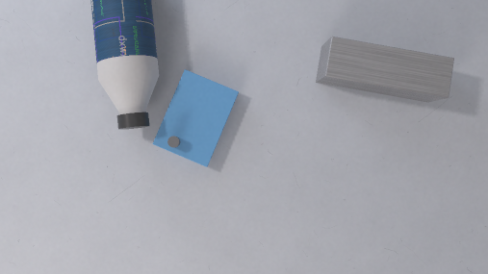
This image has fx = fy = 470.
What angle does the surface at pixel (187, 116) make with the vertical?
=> 90°
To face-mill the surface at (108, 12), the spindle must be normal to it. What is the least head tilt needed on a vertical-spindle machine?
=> 17°
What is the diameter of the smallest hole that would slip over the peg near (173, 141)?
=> 1.1 centimeters
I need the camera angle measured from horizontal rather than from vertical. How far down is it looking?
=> 87°
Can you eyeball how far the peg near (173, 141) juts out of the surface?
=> 1.4 centimeters
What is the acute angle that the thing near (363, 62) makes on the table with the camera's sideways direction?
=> 10°
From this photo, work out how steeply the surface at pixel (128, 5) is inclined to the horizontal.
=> 22°
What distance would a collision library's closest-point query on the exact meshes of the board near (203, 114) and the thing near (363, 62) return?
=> 8.1 centimeters
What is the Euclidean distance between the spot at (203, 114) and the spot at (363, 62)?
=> 16.1 centimeters
